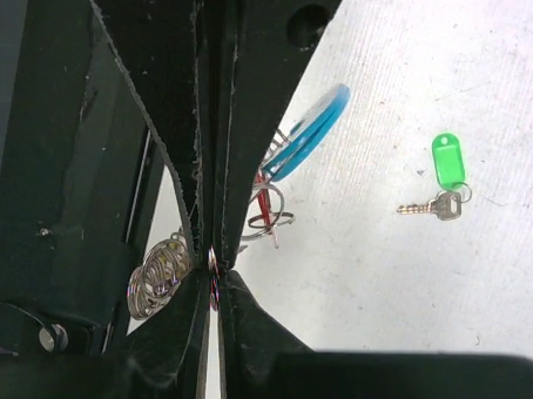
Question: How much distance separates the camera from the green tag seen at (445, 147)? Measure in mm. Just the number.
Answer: 393

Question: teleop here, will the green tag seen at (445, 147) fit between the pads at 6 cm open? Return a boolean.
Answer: True

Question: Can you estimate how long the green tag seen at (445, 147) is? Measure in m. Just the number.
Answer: 0.048

